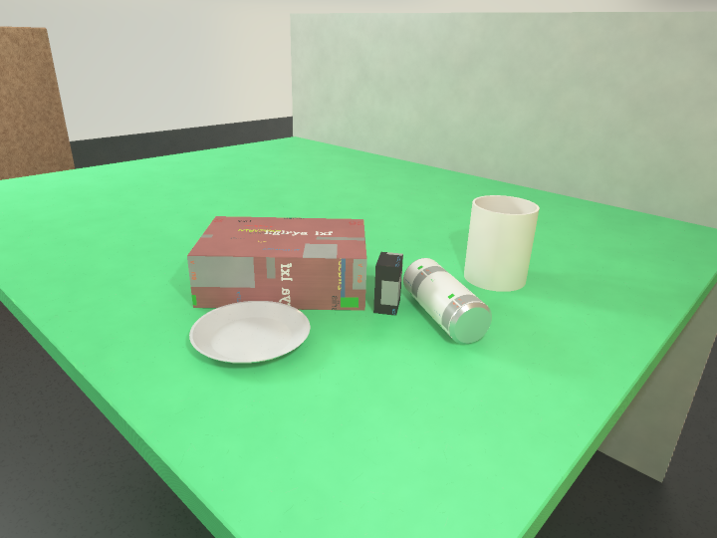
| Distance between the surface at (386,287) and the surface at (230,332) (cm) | 18.9 |
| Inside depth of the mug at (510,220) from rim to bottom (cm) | 10.7 |
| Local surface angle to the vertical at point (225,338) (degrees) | 90 |
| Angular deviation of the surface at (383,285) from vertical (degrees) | 0 |
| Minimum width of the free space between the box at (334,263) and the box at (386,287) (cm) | 1.1 |
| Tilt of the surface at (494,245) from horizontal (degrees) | 90 |
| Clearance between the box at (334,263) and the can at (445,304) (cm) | 5.0 |
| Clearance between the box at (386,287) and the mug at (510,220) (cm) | 11.7 |
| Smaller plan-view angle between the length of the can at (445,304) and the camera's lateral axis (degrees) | 71 |
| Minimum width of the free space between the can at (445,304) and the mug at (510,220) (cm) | 5.8 |
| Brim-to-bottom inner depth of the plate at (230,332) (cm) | 1.1 |
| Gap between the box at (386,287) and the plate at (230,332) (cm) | 8.7 |
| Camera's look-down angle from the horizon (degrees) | 24 |
